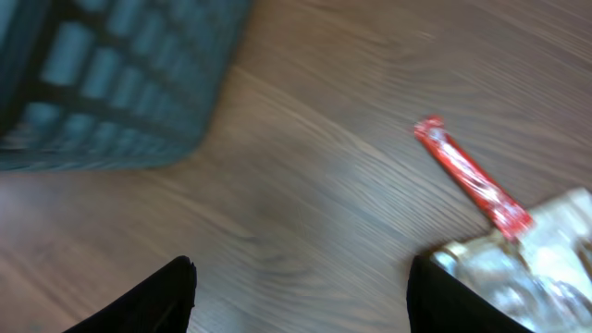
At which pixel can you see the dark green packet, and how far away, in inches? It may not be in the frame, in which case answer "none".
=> none
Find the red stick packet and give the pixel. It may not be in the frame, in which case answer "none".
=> (472, 180)
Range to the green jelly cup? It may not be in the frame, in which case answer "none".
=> none
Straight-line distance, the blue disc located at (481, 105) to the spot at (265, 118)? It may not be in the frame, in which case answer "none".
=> none
